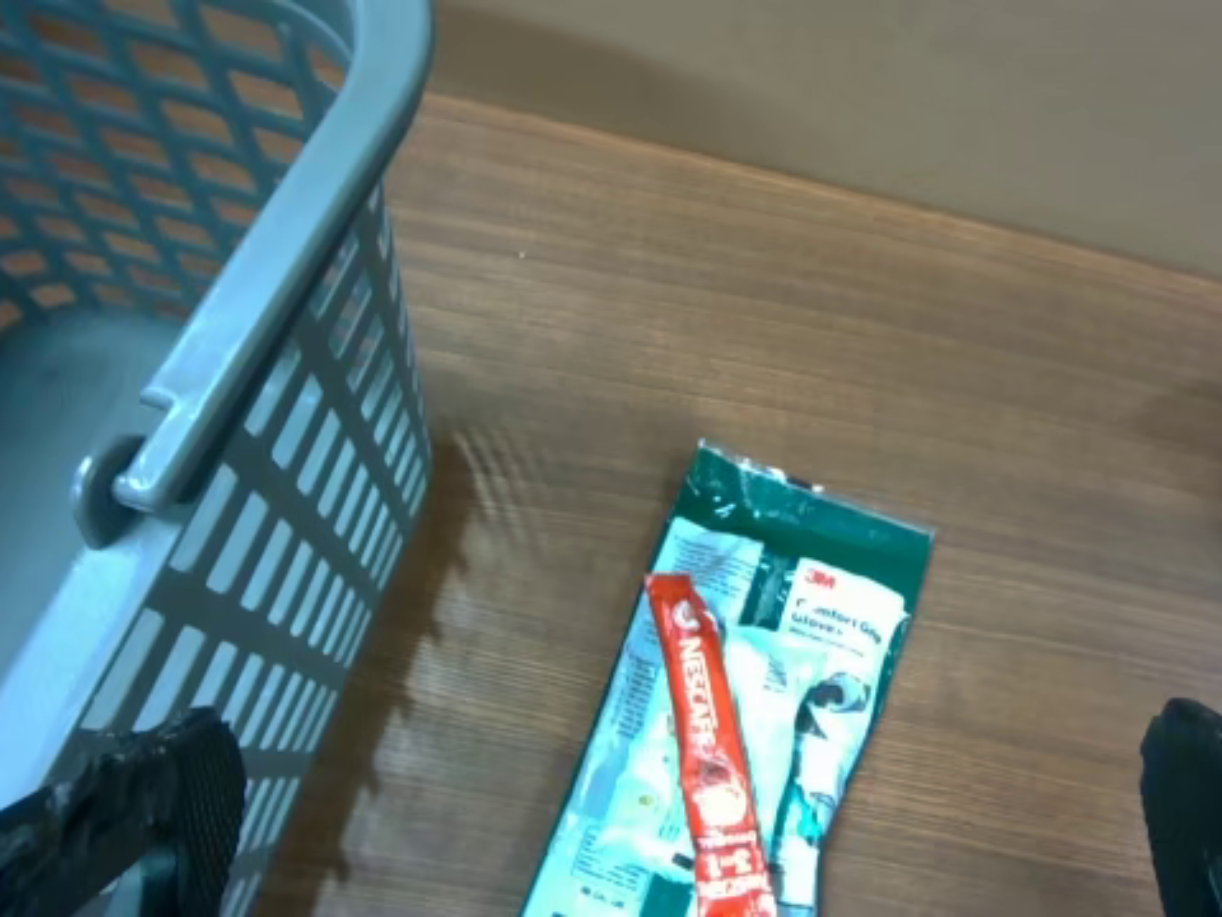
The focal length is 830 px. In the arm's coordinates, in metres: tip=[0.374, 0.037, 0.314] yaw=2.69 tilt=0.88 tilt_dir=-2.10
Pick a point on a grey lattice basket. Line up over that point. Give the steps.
Grey lattice basket: pixel (164, 454)
Going straight down, the gripper lands at: (644, 807)
Offset right in the image ~ -0.096 m
Offset up in the image ~ 0.053 m
Image right, in the arm's axes = (cos(yaw), sin(yaw)) = (cos(2.69), sin(2.69)) = (-0.900, 0.436)
Image up, in the arm's axes = (-sin(yaw), cos(yaw)) = (-0.436, -0.900)
Move = offset right * image right + offset up * image up = -0.096 * (-0.900, 0.436) + 0.053 * (-0.436, -0.900) = (0.063, -0.090) m
Target = tip + move = (0.374, 0.037) + (0.063, -0.090) = (0.437, -0.053) m
Length of the move = sqrt(0.063**2 + (-0.090)**2) = 0.110 m
Lined up before the move (within 0.02 m)? 0.110 >= 0.02, so no
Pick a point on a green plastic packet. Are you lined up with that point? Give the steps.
Green plastic packet: pixel (803, 564)
Going straight down, the gripper lands at: (644, 807)
Offset right in the image ~ 0.078 m
Offset up in the image ~ 0.119 m
Image right, in the arm's axes = (cos(yaw), sin(yaw)) = (cos(2.69), sin(2.69)) = (-0.900, 0.436)
Image up, in the arm's axes = (-sin(yaw), cos(yaw)) = (-0.436, -0.900)
Move = offset right * image right + offset up * image up = 0.078 * (-0.900, 0.436) + 0.119 * (-0.436, -0.900) = (-0.122, -0.073) m
Target = tip + move = (0.374, 0.037) + (-0.122, -0.073) = (0.252, -0.036) m
Length of the move = sqrt((-0.122)**2 + (-0.073)**2) = 0.142 m
Lined up (within 0.02 m)? 0.142 >= 0.02, so no
